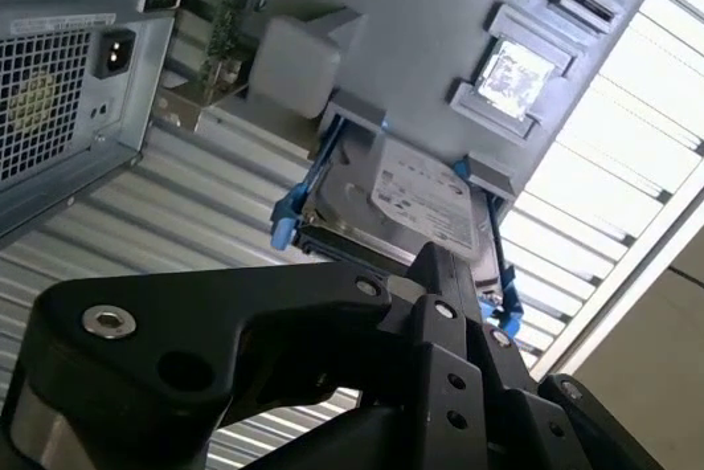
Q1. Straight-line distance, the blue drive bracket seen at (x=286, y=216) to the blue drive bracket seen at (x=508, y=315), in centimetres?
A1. 10.5 centimetres

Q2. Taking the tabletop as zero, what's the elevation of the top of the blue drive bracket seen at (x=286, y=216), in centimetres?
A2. 16.3 centimetres

